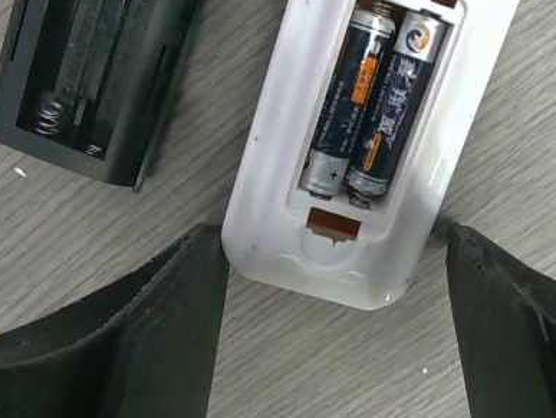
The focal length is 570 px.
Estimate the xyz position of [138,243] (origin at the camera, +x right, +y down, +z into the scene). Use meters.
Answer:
(-0.037, 0.009, 0.159)

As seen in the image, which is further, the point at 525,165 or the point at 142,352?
the point at 525,165

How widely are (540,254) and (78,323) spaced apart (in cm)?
11.9

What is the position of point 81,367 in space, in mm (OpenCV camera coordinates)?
(-23, 18, 71)

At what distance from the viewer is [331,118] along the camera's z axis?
125 mm

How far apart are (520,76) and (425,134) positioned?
34 millimetres

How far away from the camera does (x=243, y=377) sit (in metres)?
0.170

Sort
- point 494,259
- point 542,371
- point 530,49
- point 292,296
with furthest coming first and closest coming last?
point 292,296 > point 530,49 > point 494,259 > point 542,371

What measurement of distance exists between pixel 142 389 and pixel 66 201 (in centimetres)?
7.9

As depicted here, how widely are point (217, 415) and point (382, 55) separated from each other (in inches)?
4.60

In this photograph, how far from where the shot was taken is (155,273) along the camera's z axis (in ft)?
0.362

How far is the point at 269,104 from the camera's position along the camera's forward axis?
125 millimetres

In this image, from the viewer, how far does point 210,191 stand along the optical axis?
15.2cm

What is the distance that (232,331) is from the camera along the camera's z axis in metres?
0.165

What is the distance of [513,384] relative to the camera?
9.1 centimetres

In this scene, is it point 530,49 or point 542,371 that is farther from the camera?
point 530,49

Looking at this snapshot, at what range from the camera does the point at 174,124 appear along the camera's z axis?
0.147 metres

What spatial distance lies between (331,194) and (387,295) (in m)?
0.030

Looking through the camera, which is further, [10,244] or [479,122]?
[10,244]

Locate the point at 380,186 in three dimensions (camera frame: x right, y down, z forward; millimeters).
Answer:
(24, -5, 129)

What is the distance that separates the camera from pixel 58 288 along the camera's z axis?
16.5cm

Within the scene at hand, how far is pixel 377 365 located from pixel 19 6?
0.130 metres

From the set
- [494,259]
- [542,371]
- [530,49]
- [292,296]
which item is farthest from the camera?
[292,296]
